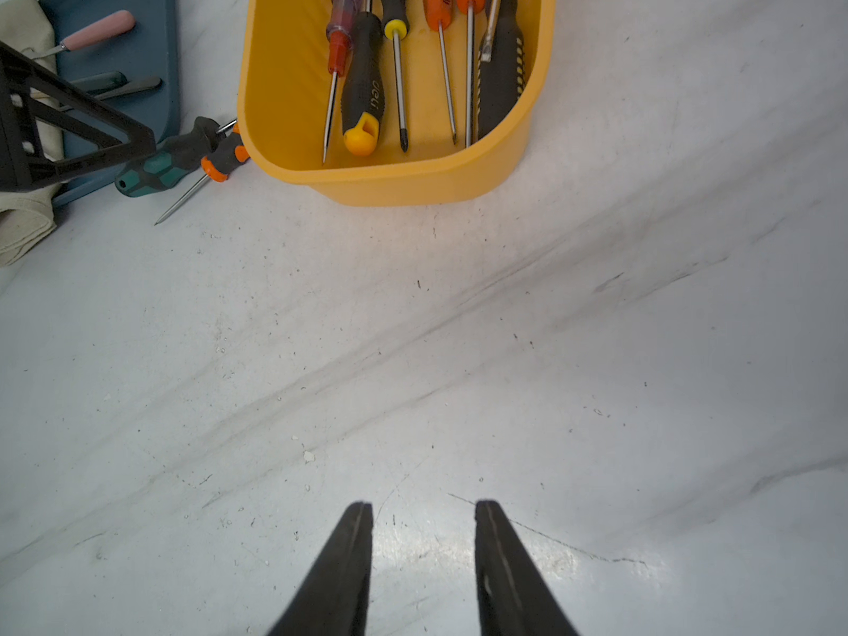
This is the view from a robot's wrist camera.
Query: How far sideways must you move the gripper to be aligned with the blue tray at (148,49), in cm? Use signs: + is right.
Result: -25.6
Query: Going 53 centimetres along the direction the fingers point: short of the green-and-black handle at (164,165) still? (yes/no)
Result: no
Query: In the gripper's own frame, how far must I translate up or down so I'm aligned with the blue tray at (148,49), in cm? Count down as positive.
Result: -14.9
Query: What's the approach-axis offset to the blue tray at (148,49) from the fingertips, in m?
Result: 0.333
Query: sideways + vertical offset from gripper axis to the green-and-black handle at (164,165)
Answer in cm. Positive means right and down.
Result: (-20.2, -6.4)
